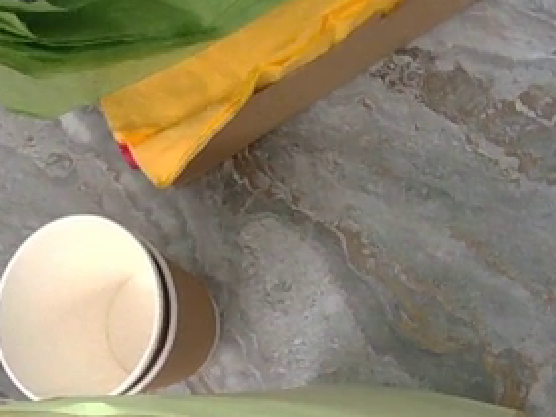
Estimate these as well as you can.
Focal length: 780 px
please estimate depth for point (233, 338)

0.426 m

How far from the camera would you say point (159, 171) is?

0.377 m

What distance separates point (410, 118) from the camera?

0.424 m

depth from camera for point (259, 173)

0.442 m

I'm wondering how far point (60, 241) is from point (370, 6).

0.183 m

Report the point-to-point distance between point (139, 151) and point (259, 173).

0.080 m

how far away is point (139, 151) from the camera in this shot

0.388 m

What is the direct line distance between point (410, 118) and point (233, 338)?

0.151 m

